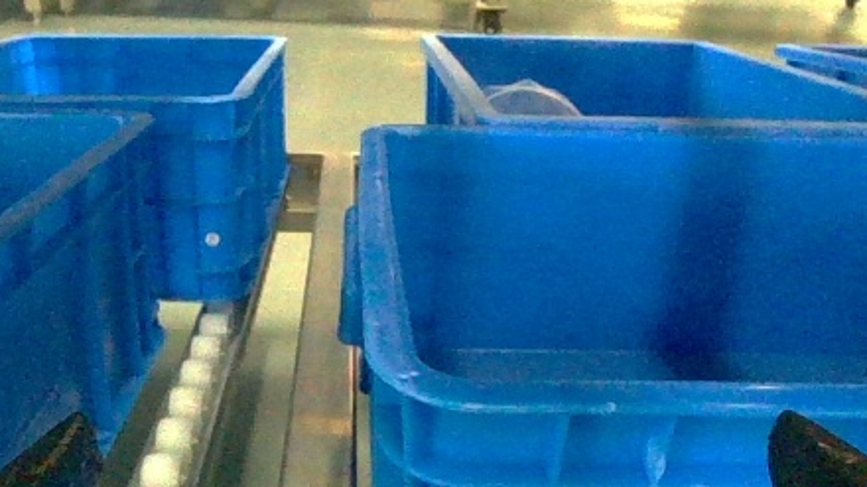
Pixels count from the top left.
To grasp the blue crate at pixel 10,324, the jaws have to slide left.
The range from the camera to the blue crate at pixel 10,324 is 338 millimeters.
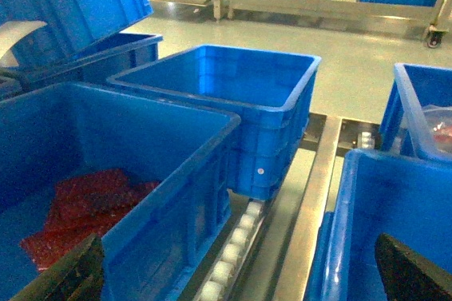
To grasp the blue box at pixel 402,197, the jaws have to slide right.
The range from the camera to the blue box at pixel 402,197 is 375 millimeters.
